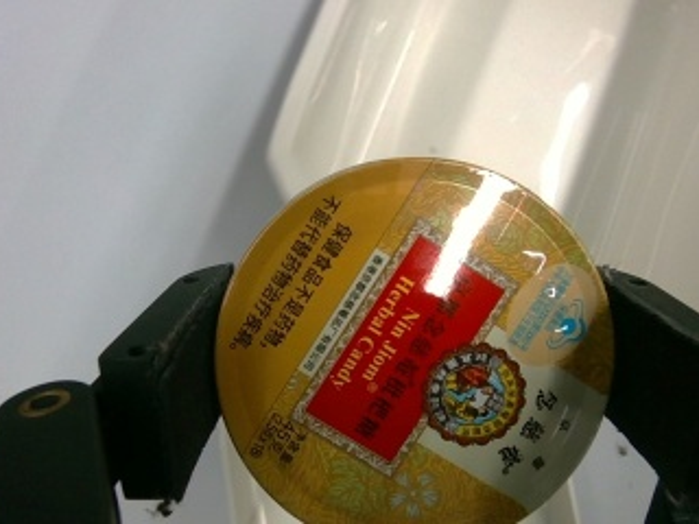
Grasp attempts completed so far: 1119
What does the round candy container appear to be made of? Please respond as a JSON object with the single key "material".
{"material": "metal"}
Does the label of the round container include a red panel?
Yes, the label includes a red panel.
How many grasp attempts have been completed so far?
1119 grasp attempts
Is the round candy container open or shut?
It is shut.
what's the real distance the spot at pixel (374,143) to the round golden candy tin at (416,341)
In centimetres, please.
22.2
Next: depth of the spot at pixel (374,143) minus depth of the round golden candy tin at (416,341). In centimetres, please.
20.5
